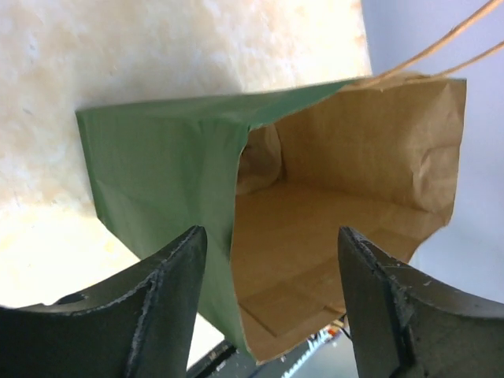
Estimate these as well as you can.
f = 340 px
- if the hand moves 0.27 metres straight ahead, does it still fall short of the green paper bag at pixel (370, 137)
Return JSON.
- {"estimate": false}
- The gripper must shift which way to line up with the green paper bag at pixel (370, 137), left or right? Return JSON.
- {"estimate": "right"}
